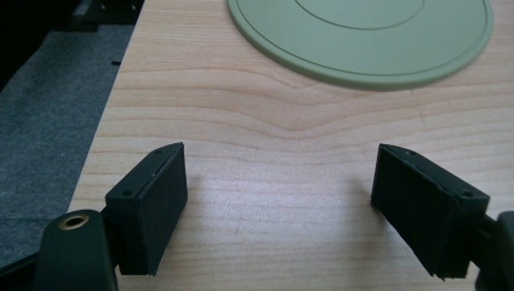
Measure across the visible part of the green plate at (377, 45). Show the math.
Real size ≈ 12.4 cm
Opposite edges: (252, 44), (486, 44)
Apparent size = 486 - 252 = 234 px
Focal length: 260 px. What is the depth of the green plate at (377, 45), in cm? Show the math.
Depth = focal length × real size / apparent size = 260 × 12.4 / 234 = 13.8 cm
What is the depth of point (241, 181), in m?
0.105
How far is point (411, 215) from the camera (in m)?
0.072
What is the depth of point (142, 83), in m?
0.130
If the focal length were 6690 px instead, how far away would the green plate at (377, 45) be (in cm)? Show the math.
Depth = focal length × real size / apparent size = 6690 × 12.4 / 234 = 354.5 cm
